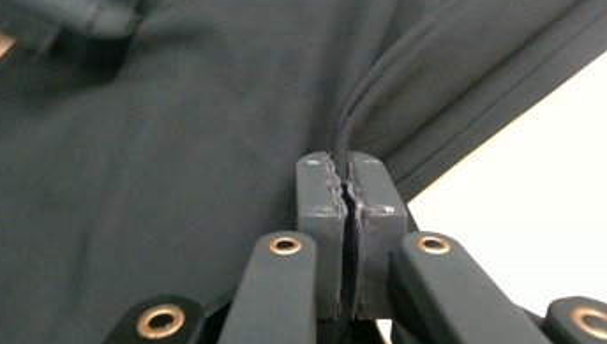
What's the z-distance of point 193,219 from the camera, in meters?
0.125m
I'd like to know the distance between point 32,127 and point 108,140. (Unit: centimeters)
3.2cm
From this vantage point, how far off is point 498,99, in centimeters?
12.7cm
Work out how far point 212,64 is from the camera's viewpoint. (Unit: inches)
5.8in
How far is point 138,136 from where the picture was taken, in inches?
5.5in
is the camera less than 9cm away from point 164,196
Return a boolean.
false
